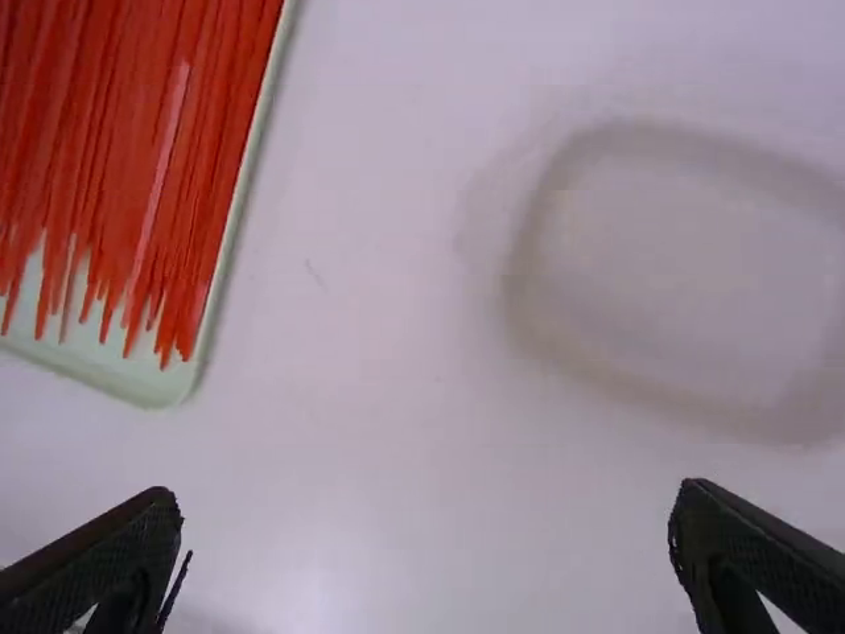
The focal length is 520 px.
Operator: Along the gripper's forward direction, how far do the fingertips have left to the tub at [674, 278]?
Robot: 19.0 cm
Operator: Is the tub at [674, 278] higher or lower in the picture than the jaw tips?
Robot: higher
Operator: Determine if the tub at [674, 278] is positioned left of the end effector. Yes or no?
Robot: no
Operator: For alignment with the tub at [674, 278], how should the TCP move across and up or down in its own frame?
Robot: 13.2 cm to the right, then 2.6 cm down
